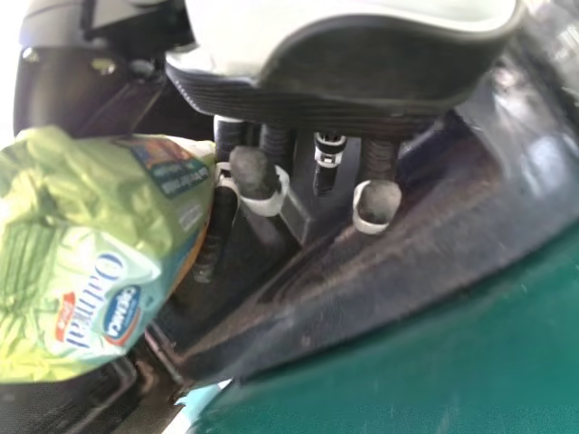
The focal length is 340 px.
Input: checking depth order, the spot at pixel 491,158 or the spot at pixel 548,99 nearer the camera?
Output: The spot at pixel 548,99.
Input: What's the range from the camera to the spot at pixel 506,169, in millimetres? Roughly is fine.
Output: 130mm.
Input: Looking at this photo, is the spot at pixel 544,139 farther from the camera than the spot at pixel 550,371? Return a boolean.
Output: True
Input: Find the depth of the spot at pixel 413,282. (Unit: millimetres) Roughly is fine.
Output: 165mm.
Input: From this vantage point, how far off is the spot at pixel 329,292, in millimetres? Roughly is fine.
Output: 187mm.
Input: What's the 3D distance the spot at pixel 548,99 to the spot at pixel 550,371, in millimetres? Roughly is fine.
Output: 96mm.
